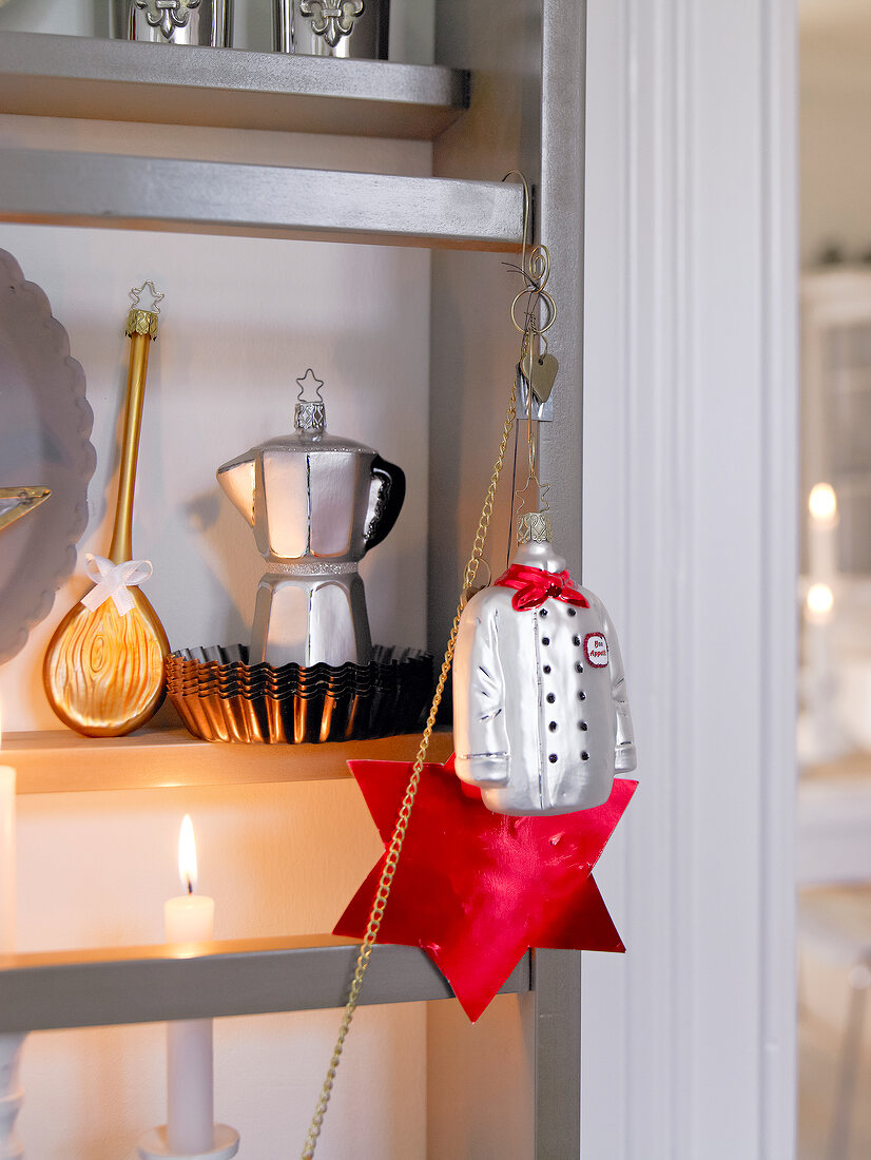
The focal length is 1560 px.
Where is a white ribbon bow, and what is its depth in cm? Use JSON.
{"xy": [114, 581], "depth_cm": 57.5}
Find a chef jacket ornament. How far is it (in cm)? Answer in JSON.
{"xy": [539, 688], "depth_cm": 47.0}
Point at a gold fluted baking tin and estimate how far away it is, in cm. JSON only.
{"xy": [298, 696], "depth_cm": 53.4}
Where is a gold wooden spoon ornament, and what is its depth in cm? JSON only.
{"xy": [116, 605], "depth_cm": 57.2}
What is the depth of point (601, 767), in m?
0.473
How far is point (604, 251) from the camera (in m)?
0.605
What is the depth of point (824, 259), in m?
0.740
